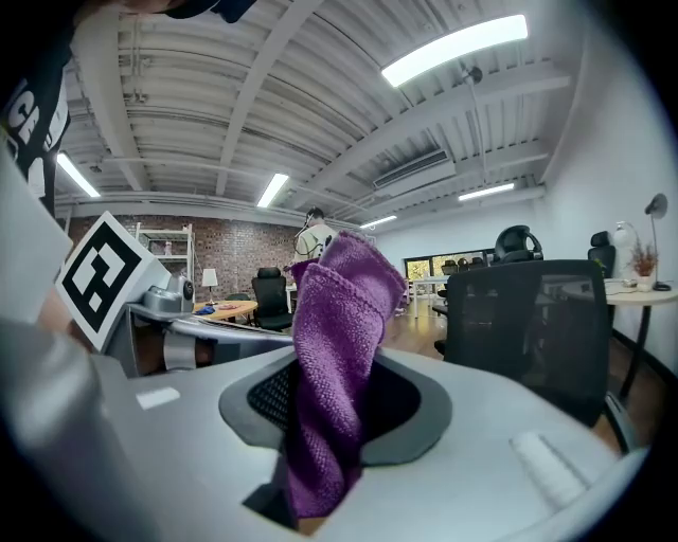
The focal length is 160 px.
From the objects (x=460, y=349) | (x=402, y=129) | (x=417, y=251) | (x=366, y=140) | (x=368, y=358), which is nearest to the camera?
(x=368, y=358)

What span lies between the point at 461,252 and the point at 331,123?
443.2cm

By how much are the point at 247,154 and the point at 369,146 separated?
6.198 ft

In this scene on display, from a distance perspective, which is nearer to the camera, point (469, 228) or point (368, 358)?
point (368, 358)

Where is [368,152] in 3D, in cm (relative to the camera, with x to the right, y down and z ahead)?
(46.6, -164.4, 198.7)

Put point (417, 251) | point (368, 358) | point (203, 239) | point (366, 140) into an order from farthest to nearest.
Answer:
1. point (417, 251)
2. point (203, 239)
3. point (366, 140)
4. point (368, 358)

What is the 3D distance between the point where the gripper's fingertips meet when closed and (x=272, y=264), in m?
3.98

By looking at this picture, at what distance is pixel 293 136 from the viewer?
187.8 cm

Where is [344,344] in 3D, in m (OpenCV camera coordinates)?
(0.005, 0.038, 0.074)

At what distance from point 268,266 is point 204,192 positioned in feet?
7.49

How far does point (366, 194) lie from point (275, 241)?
2.56 meters

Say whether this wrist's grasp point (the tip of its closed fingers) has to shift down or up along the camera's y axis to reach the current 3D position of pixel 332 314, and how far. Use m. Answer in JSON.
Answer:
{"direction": "up", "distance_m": 0.030}

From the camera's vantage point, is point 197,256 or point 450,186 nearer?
point 197,256

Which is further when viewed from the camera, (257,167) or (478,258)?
(478,258)

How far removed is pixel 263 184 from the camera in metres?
2.93

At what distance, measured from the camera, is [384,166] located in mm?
2714

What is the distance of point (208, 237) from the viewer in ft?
9.33

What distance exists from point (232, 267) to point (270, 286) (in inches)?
62.65

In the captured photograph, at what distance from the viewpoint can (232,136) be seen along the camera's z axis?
1379 millimetres

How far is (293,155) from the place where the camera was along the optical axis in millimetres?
2273

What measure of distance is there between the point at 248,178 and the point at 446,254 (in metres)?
5.33

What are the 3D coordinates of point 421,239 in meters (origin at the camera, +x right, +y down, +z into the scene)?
(2.678, -0.877, 4.642)

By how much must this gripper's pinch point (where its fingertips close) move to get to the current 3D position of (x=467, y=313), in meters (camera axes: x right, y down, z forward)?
(0.366, 0.073, 0.248)

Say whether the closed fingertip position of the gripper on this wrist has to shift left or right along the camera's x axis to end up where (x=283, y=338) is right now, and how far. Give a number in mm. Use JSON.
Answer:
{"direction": "left", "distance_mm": 35}

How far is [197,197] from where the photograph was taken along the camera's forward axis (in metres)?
2.31

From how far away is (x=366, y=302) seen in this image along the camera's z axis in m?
0.08

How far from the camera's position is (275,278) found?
93.19 inches
